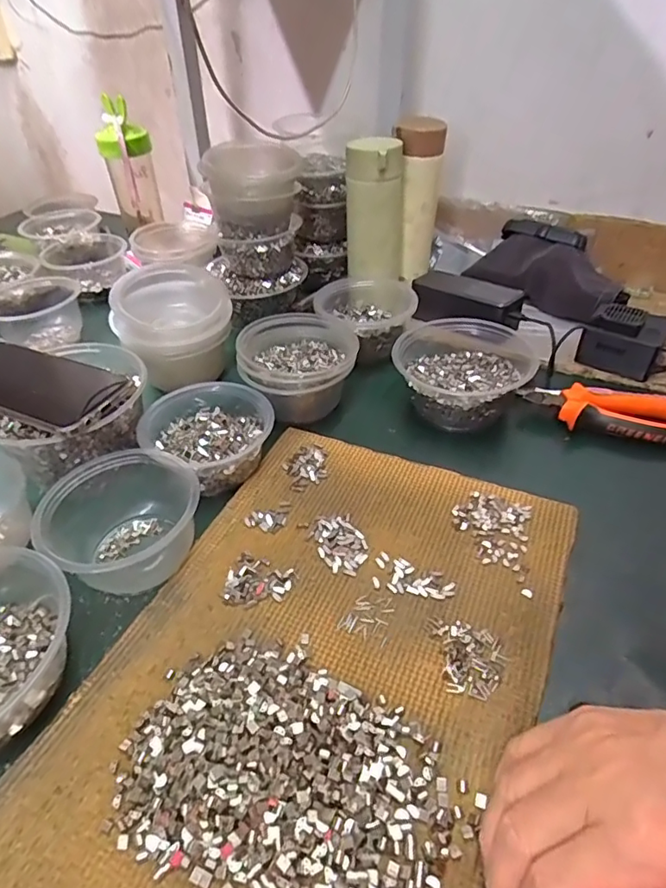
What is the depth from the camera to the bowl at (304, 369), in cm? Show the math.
Edges: (235, 355), (357, 355)
Actual span across the view ~ 12.5 cm
Span in pixels = 357 - 235 = 122 px
Focal length ~ 540 px
Depth = focal length * actual span / span in pixels = 540 * 12.5 / 122 = 55.3 cm
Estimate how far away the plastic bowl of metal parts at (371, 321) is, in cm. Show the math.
Edges: (311, 306), (417, 306)
Actual span across the view ~ 12.4 cm
Span in pixels = 417 - 311 = 106 px
Depth = focal length * actual span / span in pixels = 540 * 12.4 / 106 = 63.2 cm
